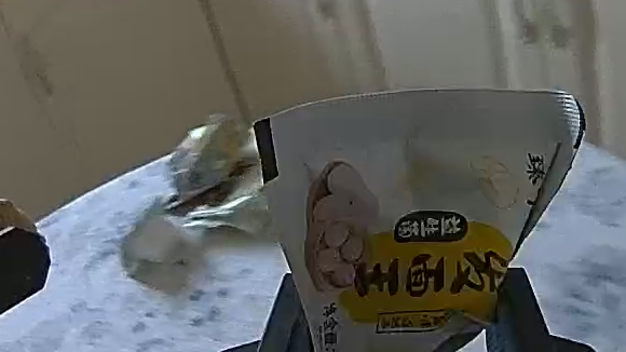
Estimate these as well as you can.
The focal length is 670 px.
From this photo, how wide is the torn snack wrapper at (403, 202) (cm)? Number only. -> 4.5
